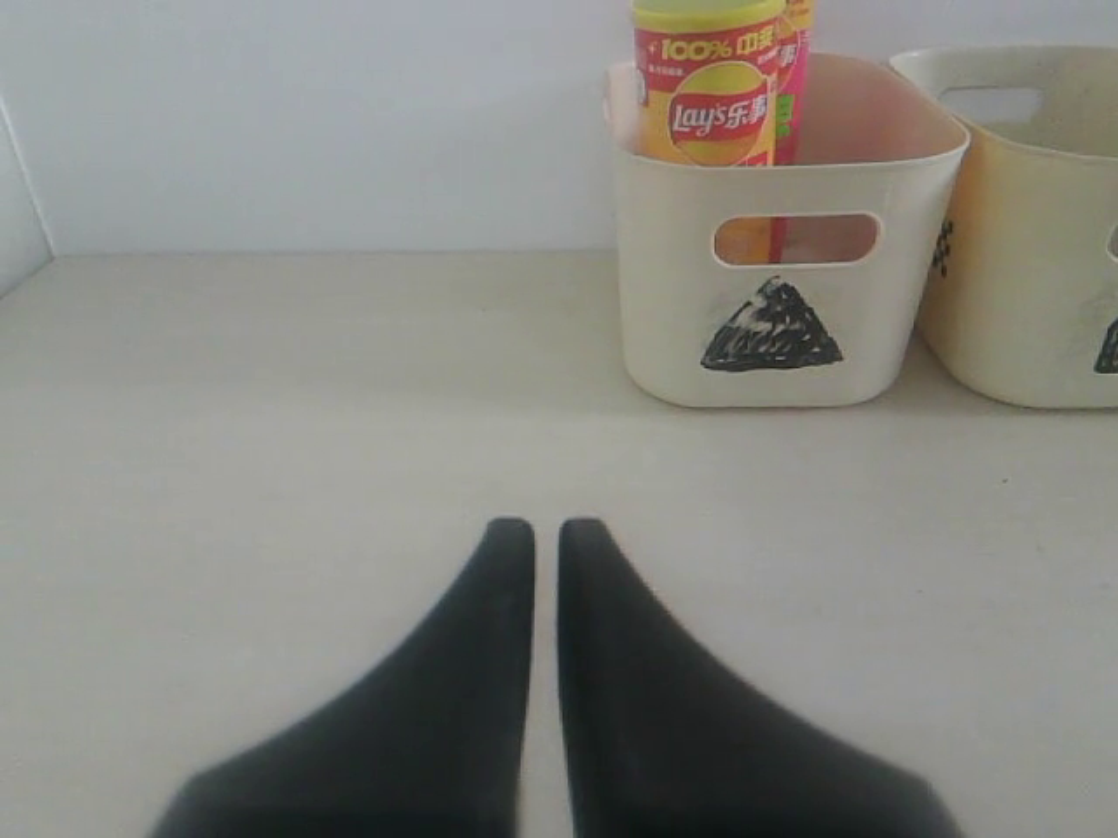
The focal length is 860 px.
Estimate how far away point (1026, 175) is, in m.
0.411
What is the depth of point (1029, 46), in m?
0.592
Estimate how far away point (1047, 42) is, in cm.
59.9
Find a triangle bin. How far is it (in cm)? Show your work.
Pixel: (666, 278)
Endpoints: (617, 242), (941, 223)
Apparent span = √((941 − 617)² + (242 − 223)²) = 325 px
Actual span ≈ 16.1 cm
Distance = focal length × actual span / apparent span = 860 × 16.1 / 325 = 42.6 cm
